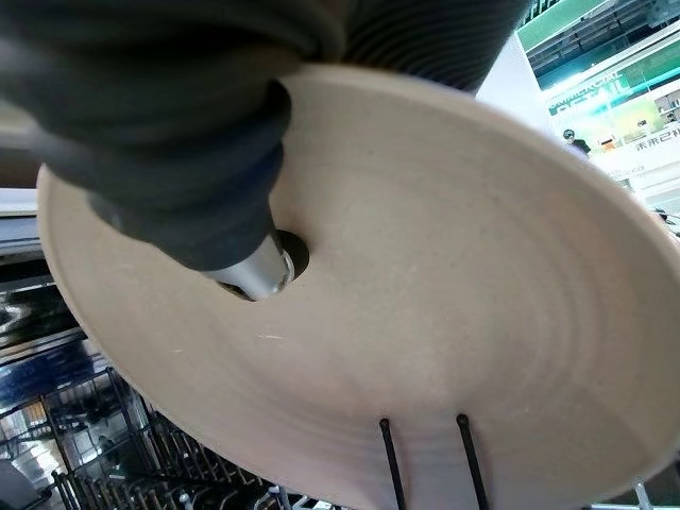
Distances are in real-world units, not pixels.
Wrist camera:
The direct distance between the spot at pixel (198, 401) and the spot at pixel (355, 337) works out to 4.2 inches.
Comparing how far the spot at pixel (198, 401) and the spot at pixel (355, 337) are from the camera, the farther is the spot at pixel (198, 401).
From the viewpoint of this photo, the spot at pixel (372, 179) is 3.0 inches away.
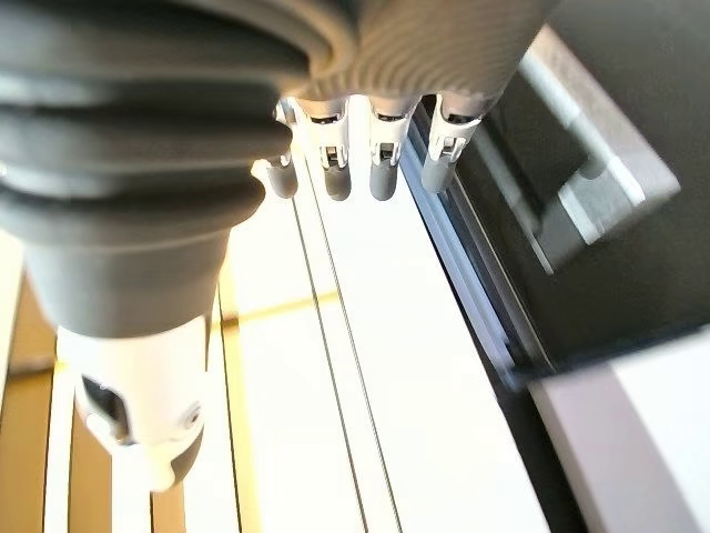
The direct distance between the spot at pixel (415, 60) and the spot at pixel (209, 77) works out to 1.6 inches.
From the viewpoint of this photo, the spot at pixel (444, 62) is 2.8 inches away.
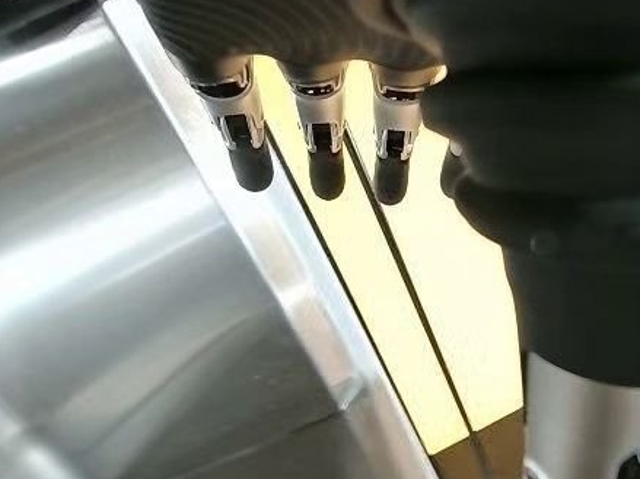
The direct distance between the spot at pixel (401, 42) and the spot at pixel (50, 109) works out to 8.6 inches.
From the viewpoint of this photo, the spot at pixel (580, 163) is 2.0 inches away.
